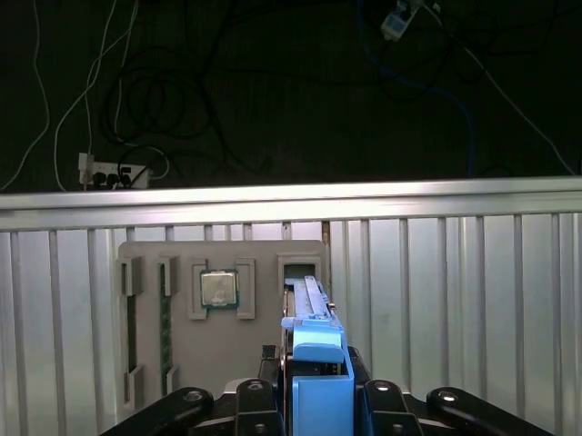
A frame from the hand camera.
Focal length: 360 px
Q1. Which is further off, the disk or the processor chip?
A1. the processor chip

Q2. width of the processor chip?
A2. 1.4 inches

